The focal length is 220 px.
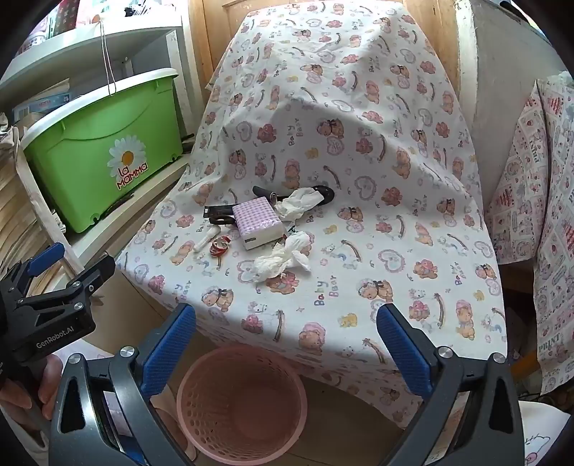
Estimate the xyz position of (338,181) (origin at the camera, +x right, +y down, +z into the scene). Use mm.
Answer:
(77, -88, 311)

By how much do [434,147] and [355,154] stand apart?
0.166 m

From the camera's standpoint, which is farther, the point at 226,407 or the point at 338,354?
the point at 226,407

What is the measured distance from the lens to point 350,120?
0.256m

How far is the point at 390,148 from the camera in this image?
0.842 ft

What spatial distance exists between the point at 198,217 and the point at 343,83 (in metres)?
0.325

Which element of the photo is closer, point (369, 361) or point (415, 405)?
point (369, 361)

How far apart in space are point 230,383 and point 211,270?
1.207 ft

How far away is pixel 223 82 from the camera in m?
0.383

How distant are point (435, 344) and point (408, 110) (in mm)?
344

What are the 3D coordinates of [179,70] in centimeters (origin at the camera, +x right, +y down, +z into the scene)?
(-30.1, -48.0, 42.3)

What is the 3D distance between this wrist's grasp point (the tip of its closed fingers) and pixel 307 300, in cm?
9.1

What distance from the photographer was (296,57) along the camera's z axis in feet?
0.924

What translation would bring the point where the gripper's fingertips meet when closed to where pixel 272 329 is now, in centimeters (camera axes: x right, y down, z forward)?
(-1.5, 4.7, 6.6)

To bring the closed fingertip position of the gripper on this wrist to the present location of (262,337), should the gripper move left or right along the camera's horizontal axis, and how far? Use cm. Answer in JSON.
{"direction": "left", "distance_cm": 2.5}

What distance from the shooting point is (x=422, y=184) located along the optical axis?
26.6 centimetres

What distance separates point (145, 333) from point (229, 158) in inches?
19.82

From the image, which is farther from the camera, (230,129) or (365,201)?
(230,129)

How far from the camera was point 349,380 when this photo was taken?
32.2 cm

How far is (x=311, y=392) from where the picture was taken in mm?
470

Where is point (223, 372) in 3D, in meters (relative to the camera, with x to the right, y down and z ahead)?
(-0.141, 0.292, 0.412)

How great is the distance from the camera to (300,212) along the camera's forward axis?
30.0 centimetres

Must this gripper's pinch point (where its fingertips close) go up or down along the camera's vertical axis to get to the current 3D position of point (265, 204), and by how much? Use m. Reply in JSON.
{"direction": "up", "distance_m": 0.087}

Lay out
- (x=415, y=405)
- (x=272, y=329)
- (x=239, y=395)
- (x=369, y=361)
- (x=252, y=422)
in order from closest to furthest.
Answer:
(x=369, y=361) < (x=272, y=329) < (x=415, y=405) < (x=252, y=422) < (x=239, y=395)

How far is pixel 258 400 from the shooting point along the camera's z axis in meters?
0.462

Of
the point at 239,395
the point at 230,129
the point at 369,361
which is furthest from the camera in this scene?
the point at 239,395

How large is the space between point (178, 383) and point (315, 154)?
0.689 m
